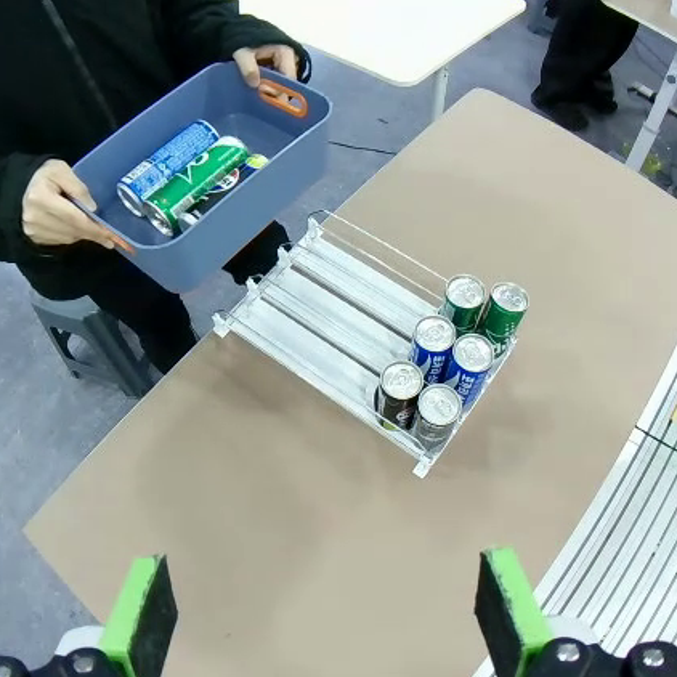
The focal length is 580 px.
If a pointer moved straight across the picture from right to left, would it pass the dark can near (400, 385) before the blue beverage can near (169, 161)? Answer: yes
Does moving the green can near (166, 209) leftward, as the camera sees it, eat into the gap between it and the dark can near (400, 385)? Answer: no
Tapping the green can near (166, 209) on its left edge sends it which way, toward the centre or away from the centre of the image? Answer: toward the centre
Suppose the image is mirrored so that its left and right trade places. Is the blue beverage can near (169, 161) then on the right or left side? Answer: right
